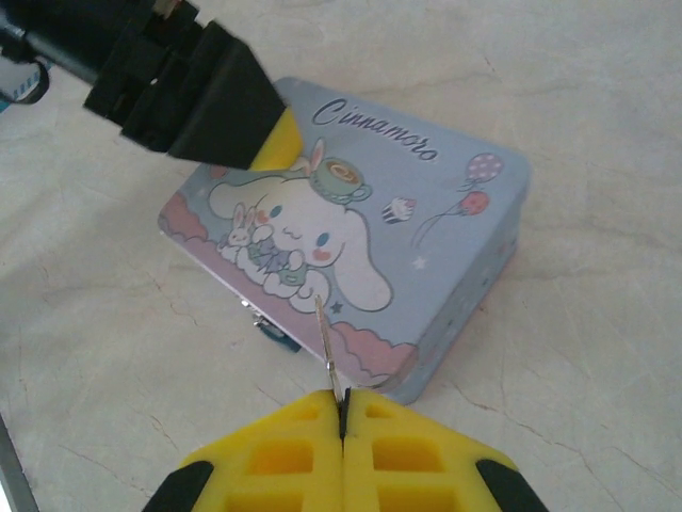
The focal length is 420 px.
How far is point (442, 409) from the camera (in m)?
0.22
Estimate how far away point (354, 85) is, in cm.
35.6
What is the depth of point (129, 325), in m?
0.32
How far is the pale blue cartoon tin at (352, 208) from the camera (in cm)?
21.2
